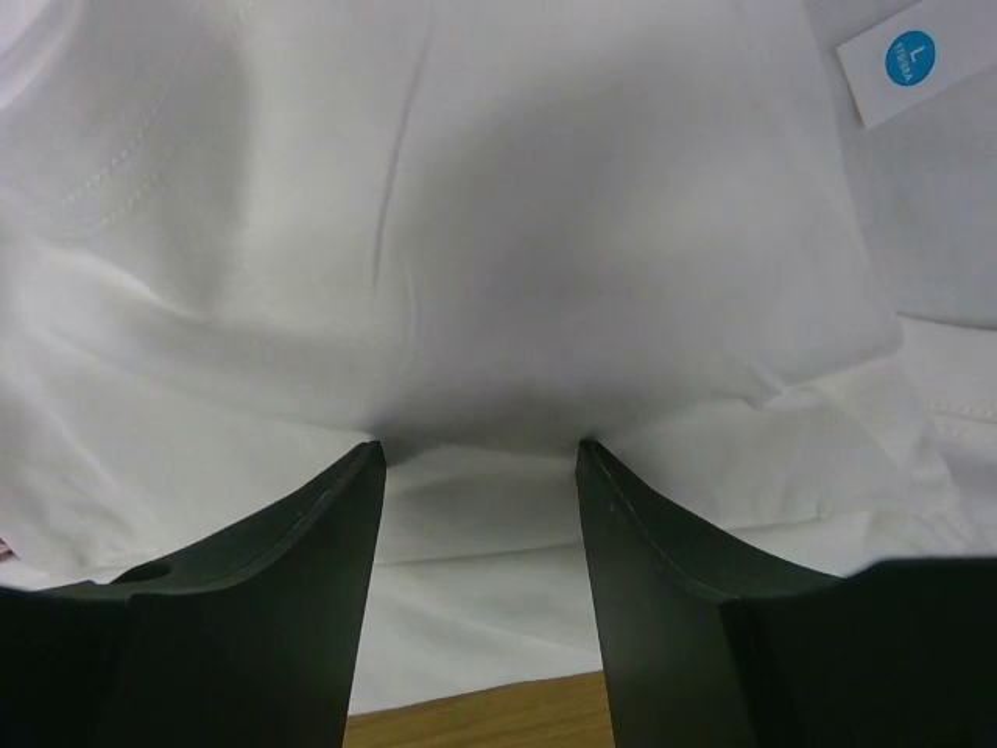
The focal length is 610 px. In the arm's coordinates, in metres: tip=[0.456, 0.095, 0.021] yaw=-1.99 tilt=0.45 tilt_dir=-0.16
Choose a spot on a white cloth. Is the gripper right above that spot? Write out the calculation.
White cloth: at (483, 234)
Where the gripper would land: (478, 454)
Gap right in the picture ≈ 0.002 m
Gap up in the picture ≈ 0.055 m
Picture right, in the arm's axes = (cos(yaw), sin(yaw)) = (cos(-1.99), sin(-1.99)) = (-0.407, -0.913)
Picture up, in the arm's axes = (-sin(yaw), cos(yaw)) = (0.913, -0.407)
Move = gap right · picture right + gap up · picture up = 0.002 · (-0.407, -0.913) + 0.055 · (0.913, -0.407) = (0.049, -0.024) m
Target = tip + move = (0.456, 0.095) + (0.049, -0.024) = (0.505, 0.071) m
Length of the move = √(0.049² + (-0.024)²) = 0.055 m
Lined up (within 0.02 m)? 0.055 ≥ 0.02, so no
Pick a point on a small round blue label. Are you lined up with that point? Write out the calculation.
Small round blue label: at (912, 53)
Where the gripper would land: (478, 454)
Gap right in the picture ≈ 0.079 m
Gap up in the picture ≈ 0.088 m
Picture right, in the arm's axes = (cos(yaw), sin(yaw)) = (cos(-1.99), sin(-1.99)) = (-0.407, -0.913)
Picture up, in the arm's axes = (-sin(yaw), cos(yaw)) = (0.913, -0.407)
Move = gap right · picture right + gap up · picture up = 0.079 · (-0.407, -0.913) + 0.088 · (0.913, -0.407) = (0.048, -0.108) m
Target = tip + move = (0.456, 0.095) + (0.048, -0.108) = (0.504, -0.013) m
Length of the move = √(0.048² + (-0.108)²) = 0.118 m
Lined up (within 0.02 m)? 0.118 ≥ 0.02, so no
